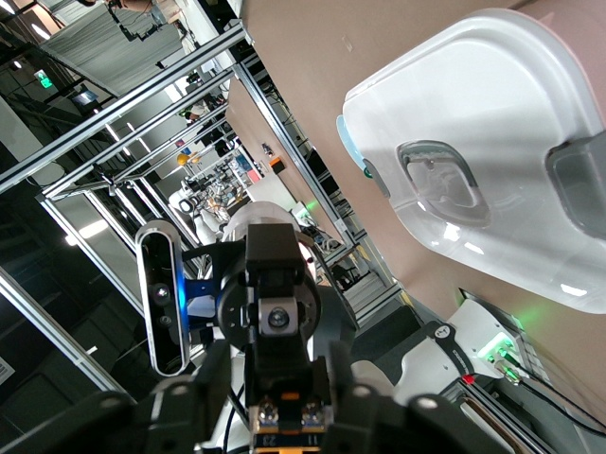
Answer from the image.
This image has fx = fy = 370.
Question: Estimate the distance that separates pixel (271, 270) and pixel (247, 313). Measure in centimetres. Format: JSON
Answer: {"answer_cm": 2.4}

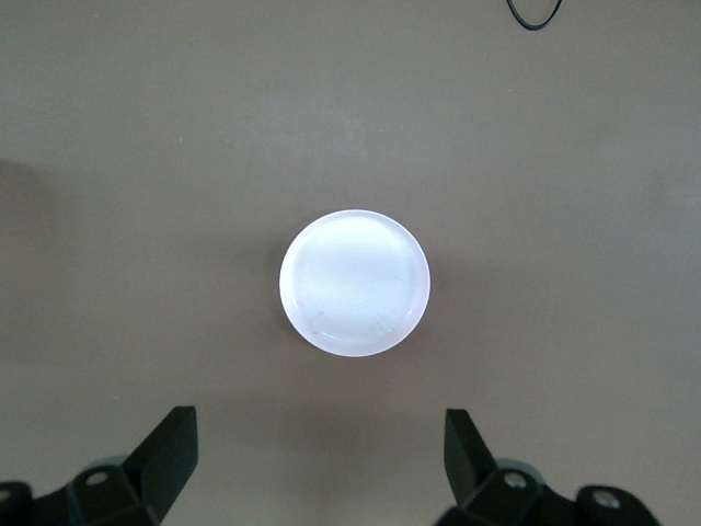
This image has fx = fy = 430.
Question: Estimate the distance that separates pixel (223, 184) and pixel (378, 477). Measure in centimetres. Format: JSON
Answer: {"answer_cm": 44.1}

